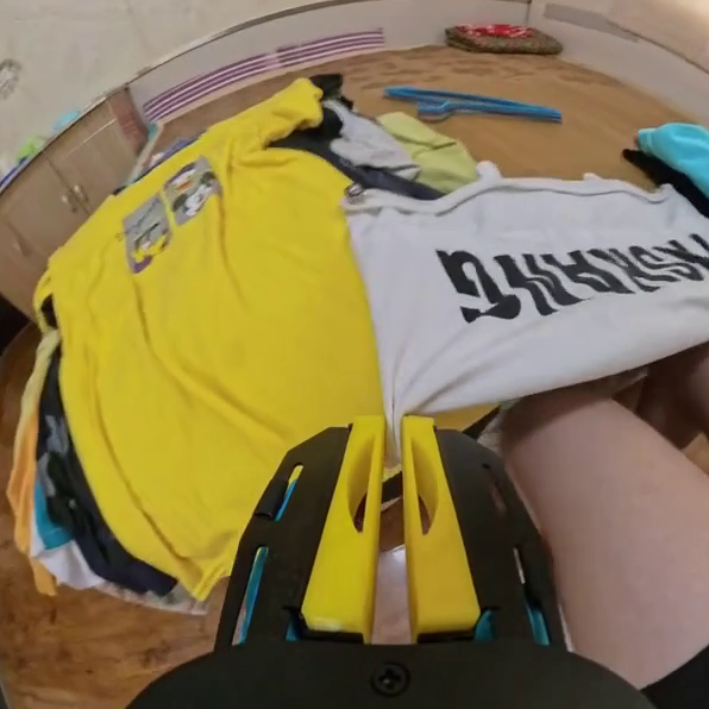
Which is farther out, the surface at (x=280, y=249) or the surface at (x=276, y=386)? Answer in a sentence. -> Between the surface at (x=280, y=249) and the surface at (x=276, y=386), the more distant from the lens is the surface at (x=280, y=249).
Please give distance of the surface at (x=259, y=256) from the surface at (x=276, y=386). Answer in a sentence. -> distance from the surface at (x=259, y=256) to the surface at (x=276, y=386) is roughly 14.3 cm
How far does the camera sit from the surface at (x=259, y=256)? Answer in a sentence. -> Relative to the camera, the surface at (x=259, y=256) sits at a depth of 32.7 cm.
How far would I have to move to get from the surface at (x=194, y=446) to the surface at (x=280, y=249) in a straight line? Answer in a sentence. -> The actual distance between the surface at (x=194, y=446) and the surface at (x=280, y=249) is close to 20.2 cm.
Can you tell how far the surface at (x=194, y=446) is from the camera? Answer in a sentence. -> In this image, the depth of the surface at (x=194, y=446) is roughly 26.2 cm.
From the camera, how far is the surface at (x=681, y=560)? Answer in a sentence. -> The distance from the camera to the surface at (x=681, y=560) is 10.8 cm.
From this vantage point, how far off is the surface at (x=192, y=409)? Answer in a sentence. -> Judging by eye, the surface at (x=192, y=409) is 27.0 cm from the camera.
